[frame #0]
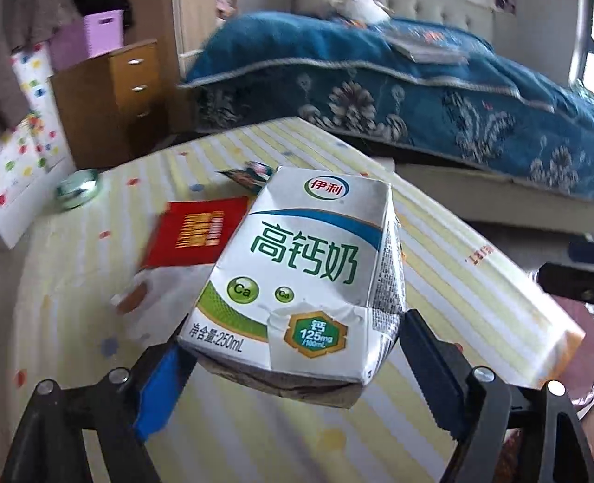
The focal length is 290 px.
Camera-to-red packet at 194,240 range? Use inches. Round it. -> around 8 in
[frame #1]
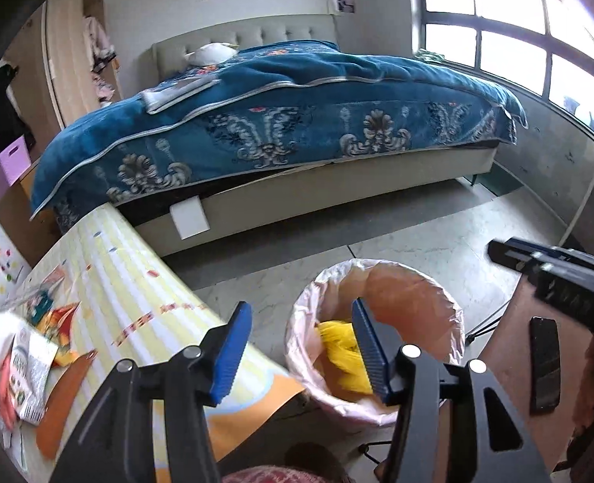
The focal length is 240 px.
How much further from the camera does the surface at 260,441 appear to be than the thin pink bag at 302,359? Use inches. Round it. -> around 4 in
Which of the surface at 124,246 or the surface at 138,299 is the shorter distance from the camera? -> the surface at 138,299
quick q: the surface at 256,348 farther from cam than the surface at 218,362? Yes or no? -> yes
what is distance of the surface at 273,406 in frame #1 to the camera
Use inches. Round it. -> around 5 in
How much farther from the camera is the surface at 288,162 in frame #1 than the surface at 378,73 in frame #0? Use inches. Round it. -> 4 in
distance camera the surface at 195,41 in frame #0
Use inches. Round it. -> around 49 in
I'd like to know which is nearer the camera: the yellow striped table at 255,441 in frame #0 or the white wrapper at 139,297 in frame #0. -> the yellow striped table
